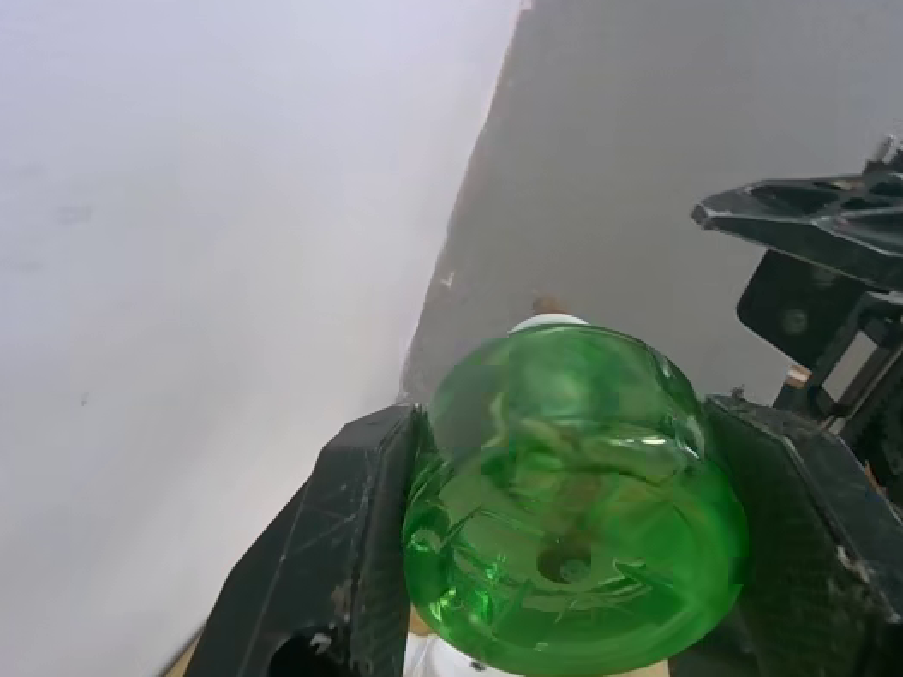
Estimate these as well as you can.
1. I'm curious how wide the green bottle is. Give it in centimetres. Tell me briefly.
The physical width of the green bottle comes out to 3.9 cm.
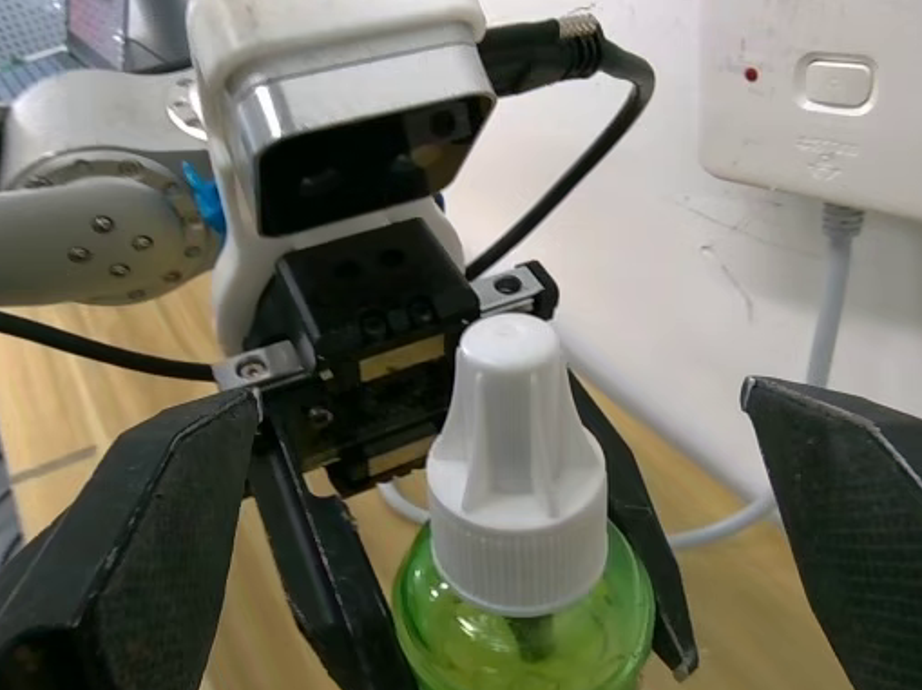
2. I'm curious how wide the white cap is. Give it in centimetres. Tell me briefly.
The physical width of the white cap comes out to 2.5 cm.
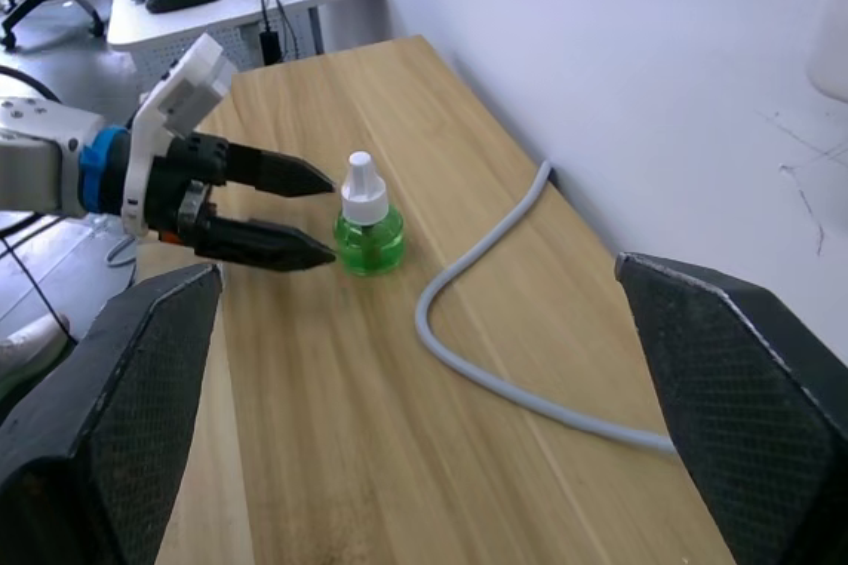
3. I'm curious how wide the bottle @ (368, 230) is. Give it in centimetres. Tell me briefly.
The physical width of the bottle @ (368, 230) comes out to 3.7 cm.
